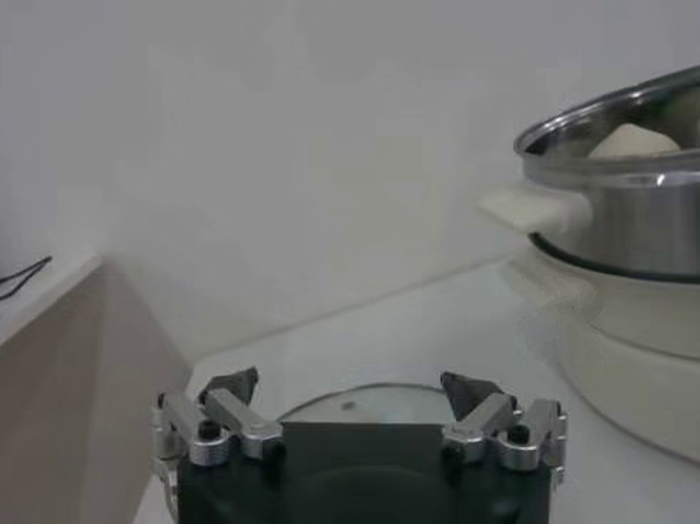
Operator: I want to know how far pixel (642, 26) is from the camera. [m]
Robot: 0.605m.
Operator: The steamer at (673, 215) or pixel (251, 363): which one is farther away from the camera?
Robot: Probably pixel (251, 363).
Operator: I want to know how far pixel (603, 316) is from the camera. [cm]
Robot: 31.9cm from the camera.
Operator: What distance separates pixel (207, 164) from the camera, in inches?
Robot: It's about 24.4in away.
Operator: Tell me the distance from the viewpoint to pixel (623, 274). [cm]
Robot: Roughly 28.4cm.
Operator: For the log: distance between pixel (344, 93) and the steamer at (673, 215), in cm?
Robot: Best guess: 44.3cm.
